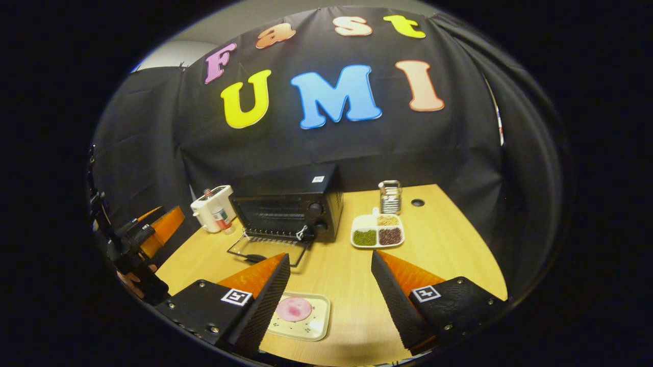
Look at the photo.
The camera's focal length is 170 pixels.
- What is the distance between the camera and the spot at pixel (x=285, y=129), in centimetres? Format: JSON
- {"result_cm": 60.6}
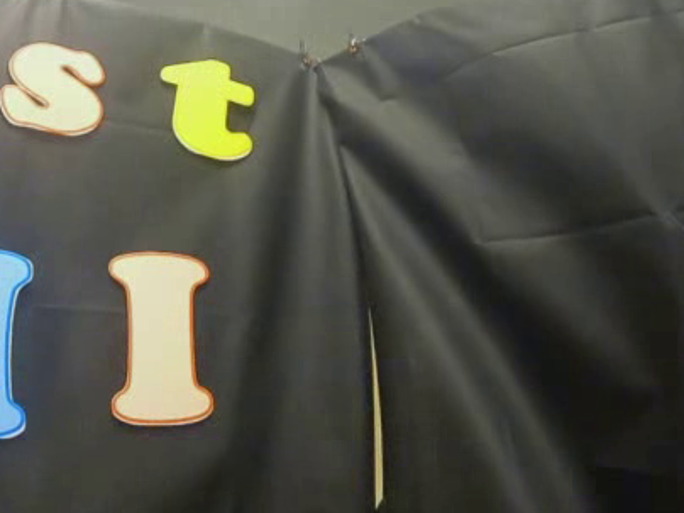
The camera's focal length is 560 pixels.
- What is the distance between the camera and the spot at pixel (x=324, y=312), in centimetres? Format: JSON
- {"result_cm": 88.4}
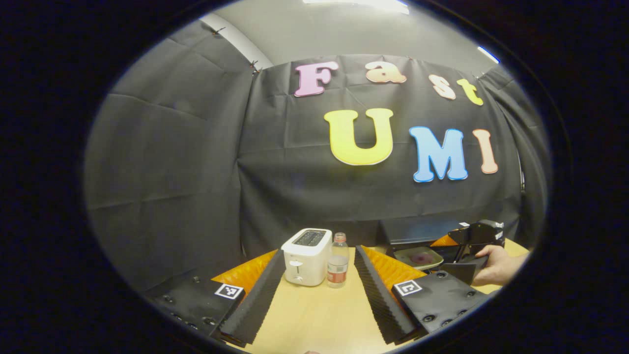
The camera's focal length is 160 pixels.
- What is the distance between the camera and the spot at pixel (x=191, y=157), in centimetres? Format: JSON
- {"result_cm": 52.4}
